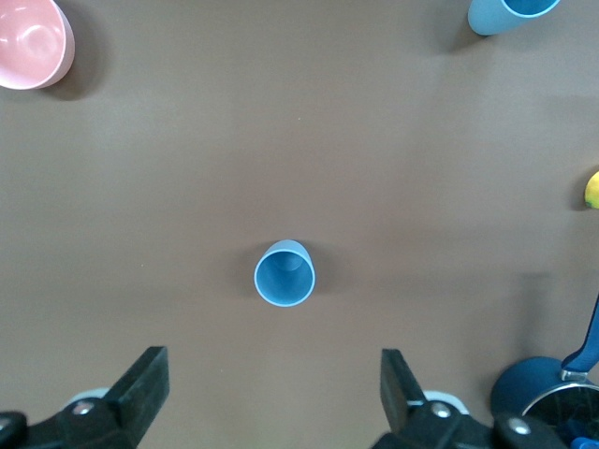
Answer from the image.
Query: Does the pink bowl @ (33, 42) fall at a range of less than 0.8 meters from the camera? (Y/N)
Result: Y
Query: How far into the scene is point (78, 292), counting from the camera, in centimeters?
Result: That's 58.3 centimeters.
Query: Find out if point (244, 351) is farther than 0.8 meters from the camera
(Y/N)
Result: N
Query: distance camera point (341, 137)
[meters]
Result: Somewhere near 0.534 meters.
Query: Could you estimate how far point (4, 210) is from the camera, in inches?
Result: About 22.0 inches from the camera.
